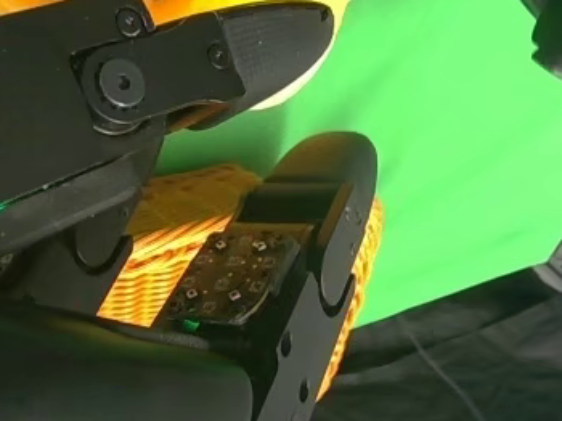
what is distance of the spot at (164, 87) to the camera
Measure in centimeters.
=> 8.5 centimeters
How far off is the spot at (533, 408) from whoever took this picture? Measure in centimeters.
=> 92.1 centimeters
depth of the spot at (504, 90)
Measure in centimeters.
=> 44.5 centimeters
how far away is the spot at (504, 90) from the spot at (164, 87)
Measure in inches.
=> 15.9 inches
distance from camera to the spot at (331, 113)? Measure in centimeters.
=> 37.0 centimeters
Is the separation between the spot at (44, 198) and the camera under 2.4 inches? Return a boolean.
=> false
